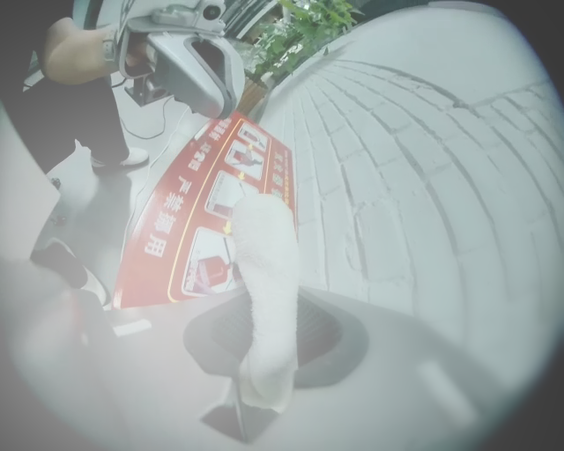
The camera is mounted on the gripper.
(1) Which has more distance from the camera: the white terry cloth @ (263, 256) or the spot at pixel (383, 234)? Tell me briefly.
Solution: The spot at pixel (383, 234).
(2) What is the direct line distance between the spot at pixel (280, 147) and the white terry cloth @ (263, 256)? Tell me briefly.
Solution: approx 28.3cm
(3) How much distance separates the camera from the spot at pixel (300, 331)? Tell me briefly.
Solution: 7.5cm from the camera.
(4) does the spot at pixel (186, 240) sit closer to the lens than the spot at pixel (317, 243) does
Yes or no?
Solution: yes
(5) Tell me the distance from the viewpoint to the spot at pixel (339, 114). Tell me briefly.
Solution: Approximately 32.9cm.
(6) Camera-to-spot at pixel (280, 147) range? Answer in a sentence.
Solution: The camera is 29.0cm from the spot at pixel (280, 147).
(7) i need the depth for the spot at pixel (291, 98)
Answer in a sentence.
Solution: I'd estimate 80.8cm.
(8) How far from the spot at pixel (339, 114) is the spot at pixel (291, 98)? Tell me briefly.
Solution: approx 78.7cm
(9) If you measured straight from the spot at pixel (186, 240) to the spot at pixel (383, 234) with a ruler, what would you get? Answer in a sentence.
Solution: I'd say 24.0cm.
